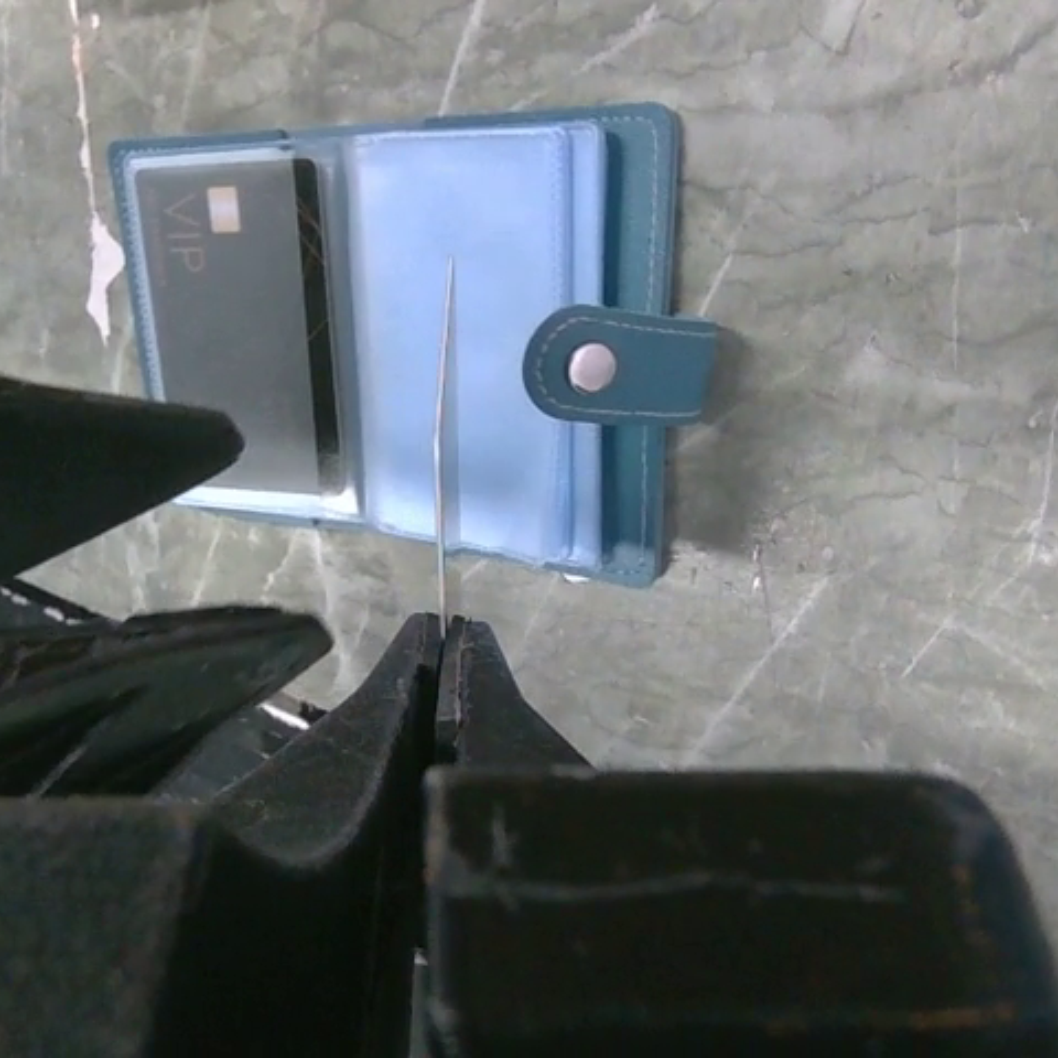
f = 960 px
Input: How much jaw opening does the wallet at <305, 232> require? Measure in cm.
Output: It measures about 9.7 centimeters.
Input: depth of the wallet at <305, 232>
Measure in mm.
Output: Close to 238 millimeters.
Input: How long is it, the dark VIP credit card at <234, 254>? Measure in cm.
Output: Maybe 8.6 centimeters.
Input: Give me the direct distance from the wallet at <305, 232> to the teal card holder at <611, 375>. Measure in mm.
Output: Estimated: 97 millimeters.
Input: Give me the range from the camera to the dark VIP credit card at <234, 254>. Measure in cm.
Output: Approximately 24.6 centimeters.
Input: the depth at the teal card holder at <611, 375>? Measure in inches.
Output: 7.4 inches, roughly.
